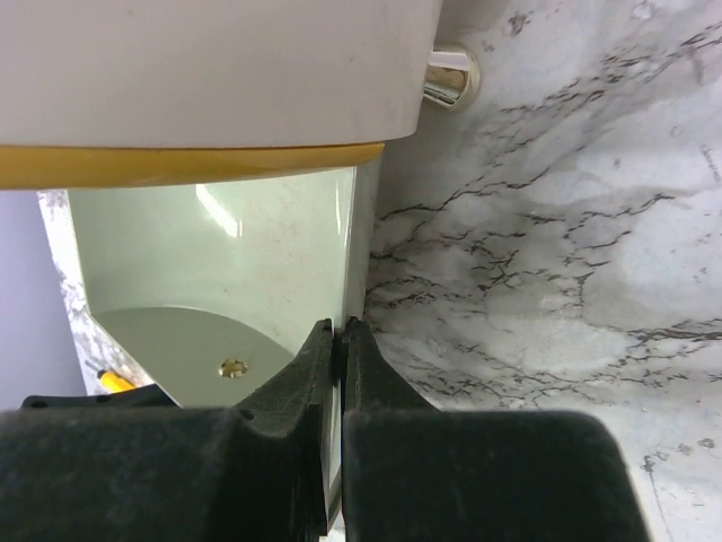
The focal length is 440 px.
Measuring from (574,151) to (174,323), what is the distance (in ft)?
0.822

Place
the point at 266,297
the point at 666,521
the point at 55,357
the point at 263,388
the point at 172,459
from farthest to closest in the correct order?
the point at 55,357
the point at 266,297
the point at 666,521
the point at 263,388
the point at 172,459

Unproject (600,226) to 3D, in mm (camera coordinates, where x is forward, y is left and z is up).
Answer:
(163, -88, 18)

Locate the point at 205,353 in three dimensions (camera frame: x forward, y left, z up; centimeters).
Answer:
(26.6, 9.6, -4.8)

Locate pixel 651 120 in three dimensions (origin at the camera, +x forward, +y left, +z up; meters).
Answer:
(0.145, -0.095, 0.051)

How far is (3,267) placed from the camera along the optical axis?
611 millimetres

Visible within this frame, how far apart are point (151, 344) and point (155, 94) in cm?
22.8

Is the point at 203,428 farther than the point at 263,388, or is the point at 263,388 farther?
the point at 263,388

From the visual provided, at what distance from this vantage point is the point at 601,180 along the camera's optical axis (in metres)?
0.159

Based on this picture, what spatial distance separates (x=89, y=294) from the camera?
28.3cm

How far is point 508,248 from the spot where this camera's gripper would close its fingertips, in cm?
8.3

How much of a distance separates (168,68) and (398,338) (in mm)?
188

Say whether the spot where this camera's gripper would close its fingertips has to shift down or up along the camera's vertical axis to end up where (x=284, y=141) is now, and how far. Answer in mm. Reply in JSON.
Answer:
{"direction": "up", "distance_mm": 47}

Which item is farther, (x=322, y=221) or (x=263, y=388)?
(x=322, y=221)

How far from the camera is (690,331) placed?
15.2cm

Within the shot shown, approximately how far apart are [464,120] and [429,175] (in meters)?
0.029

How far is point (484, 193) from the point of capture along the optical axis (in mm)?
188

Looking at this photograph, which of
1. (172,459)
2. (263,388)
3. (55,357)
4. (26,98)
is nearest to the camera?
(172,459)

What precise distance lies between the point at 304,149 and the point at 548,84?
0.113m

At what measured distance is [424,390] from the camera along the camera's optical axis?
237mm

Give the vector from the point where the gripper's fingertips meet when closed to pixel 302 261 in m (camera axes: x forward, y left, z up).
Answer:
(0.097, 0.028, 0.027)

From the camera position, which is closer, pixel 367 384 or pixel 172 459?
pixel 172 459

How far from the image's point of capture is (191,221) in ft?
0.958

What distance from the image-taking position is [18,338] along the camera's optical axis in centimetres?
63.7

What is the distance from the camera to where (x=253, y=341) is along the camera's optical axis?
0.280 metres

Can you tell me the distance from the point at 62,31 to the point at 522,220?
0.161 meters

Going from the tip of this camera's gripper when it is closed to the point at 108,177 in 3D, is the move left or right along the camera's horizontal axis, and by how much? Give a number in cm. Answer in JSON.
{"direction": "left", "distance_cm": 3.7}
